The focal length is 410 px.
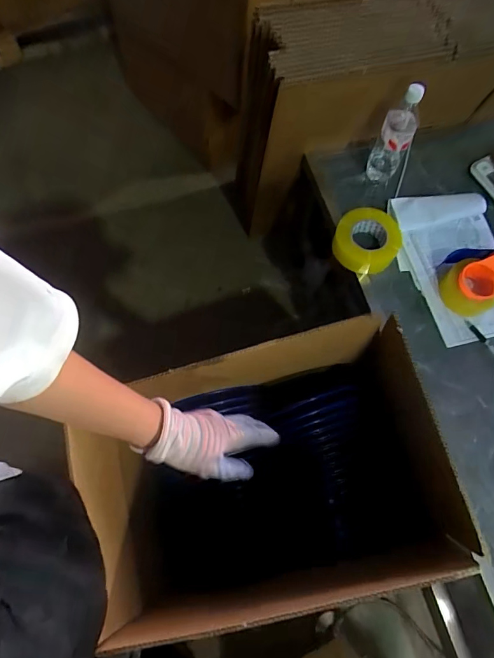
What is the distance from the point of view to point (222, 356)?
2.213 ft

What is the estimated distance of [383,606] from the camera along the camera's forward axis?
1078mm

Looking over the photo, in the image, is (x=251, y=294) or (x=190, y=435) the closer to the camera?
(x=190, y=435)

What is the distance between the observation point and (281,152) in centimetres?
106.2

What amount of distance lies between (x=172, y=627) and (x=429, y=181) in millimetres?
1037

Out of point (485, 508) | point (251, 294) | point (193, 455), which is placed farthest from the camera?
point (251, 294)

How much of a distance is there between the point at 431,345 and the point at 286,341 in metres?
0.362

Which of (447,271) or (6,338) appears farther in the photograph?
(447,271)

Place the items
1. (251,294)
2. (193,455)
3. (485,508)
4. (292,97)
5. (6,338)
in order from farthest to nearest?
(251,294), (292,97), (485,508), (193,455), (6,338)

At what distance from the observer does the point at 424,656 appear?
0.990 meters

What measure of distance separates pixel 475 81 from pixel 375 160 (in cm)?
25.9

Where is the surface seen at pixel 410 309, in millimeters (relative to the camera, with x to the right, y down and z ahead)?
(340, -40, 853)

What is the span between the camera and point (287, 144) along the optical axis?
1016 mm

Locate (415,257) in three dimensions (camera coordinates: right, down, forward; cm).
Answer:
(36.8, -15.7, 89.6)

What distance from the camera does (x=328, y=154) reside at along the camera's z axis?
103.8cm

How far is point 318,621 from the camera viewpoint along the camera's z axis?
103.5 cm

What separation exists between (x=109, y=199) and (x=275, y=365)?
1.032m

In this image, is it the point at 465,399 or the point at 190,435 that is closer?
the point at 190,435

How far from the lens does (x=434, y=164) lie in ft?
3.242

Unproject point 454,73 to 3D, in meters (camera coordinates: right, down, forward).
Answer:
(0.435, -0.534, 0.857)

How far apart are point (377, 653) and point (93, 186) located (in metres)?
1.639

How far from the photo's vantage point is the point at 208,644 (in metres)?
1.056

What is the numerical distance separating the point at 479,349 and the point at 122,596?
0.794m
